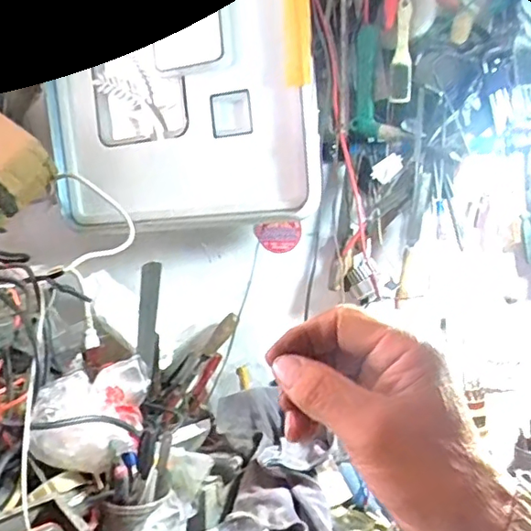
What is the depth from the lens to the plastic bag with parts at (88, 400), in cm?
70.0
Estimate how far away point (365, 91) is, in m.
0.85
